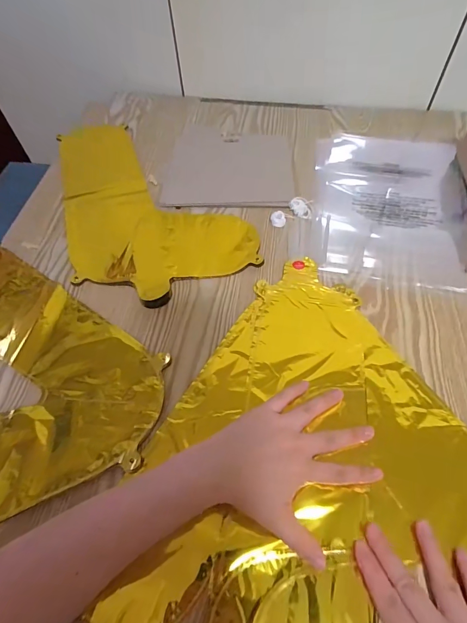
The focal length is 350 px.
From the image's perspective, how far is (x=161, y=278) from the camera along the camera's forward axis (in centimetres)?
44.2

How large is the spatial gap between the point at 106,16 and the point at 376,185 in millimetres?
1101

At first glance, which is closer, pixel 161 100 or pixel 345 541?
pixel 345 541

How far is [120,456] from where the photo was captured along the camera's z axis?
0.329m

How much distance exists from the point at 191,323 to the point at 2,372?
0.214 metres

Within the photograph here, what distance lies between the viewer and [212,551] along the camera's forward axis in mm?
292

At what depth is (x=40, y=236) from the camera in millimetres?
501

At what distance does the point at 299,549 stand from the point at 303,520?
23 mm

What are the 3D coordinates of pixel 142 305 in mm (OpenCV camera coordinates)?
(-110, -8, 427)

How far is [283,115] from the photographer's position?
0.658 metres

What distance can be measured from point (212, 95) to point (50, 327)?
1.864 feet

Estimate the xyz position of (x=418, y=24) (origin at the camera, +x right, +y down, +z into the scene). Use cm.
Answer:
(31.0, -48.1, 58.9)

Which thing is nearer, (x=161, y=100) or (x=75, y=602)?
(x=75, y=602)

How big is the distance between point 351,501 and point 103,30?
1.425 metres

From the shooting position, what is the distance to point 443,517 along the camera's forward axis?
0.985ft

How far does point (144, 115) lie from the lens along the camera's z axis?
0.673m

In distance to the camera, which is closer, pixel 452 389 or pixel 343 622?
pixel 343 622

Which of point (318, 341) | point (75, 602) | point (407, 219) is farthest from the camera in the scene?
point (407, 219)

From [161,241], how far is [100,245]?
8.1cm

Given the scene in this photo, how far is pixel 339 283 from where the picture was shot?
434mm

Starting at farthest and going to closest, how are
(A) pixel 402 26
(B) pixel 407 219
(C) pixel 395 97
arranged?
(C) pixel 395 97, (A) pixel 402 26, (B) pixel 407 219

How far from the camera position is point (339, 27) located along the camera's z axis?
623 mm

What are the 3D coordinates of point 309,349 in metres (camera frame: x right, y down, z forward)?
(0.085, 0.042, 0.390)
